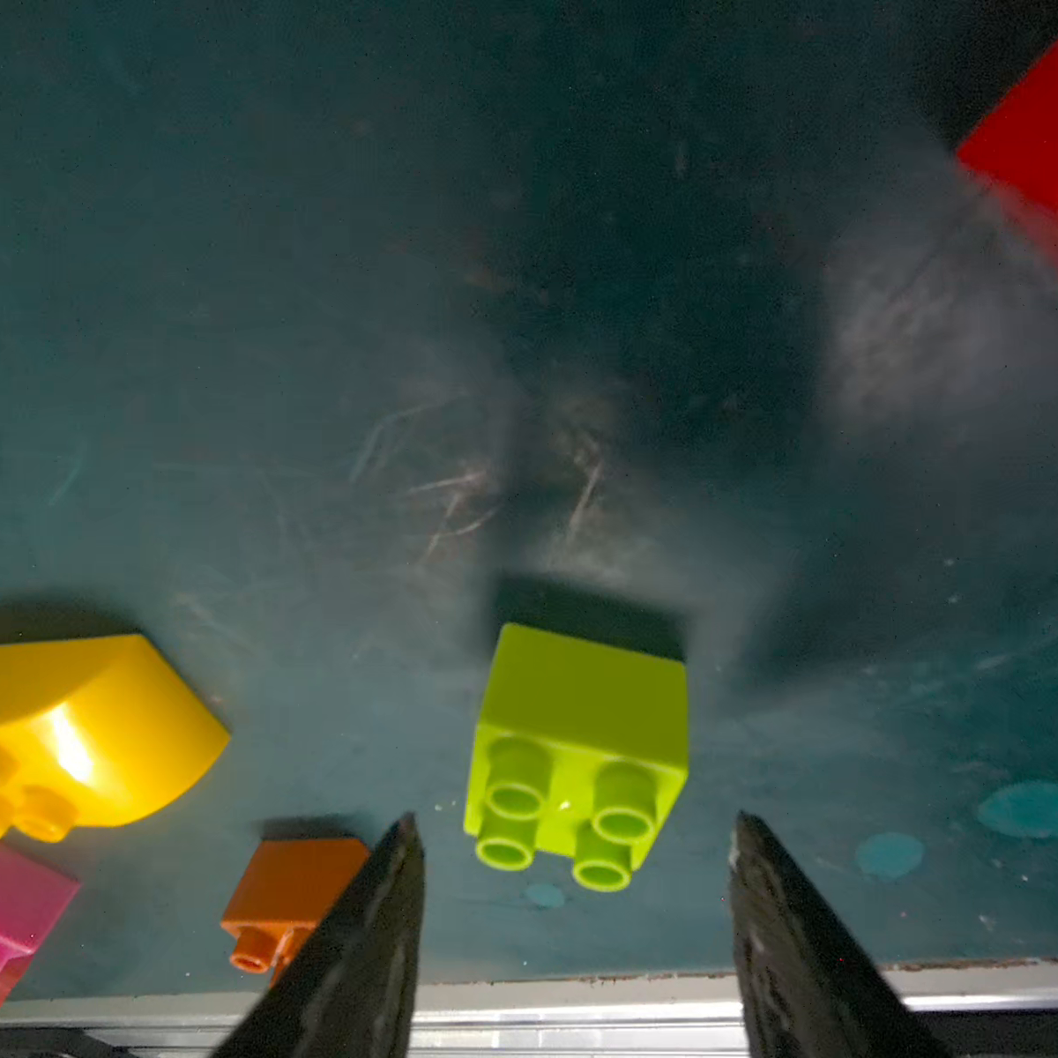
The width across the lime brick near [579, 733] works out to 3 cm.
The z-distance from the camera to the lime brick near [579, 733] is 8 cm.
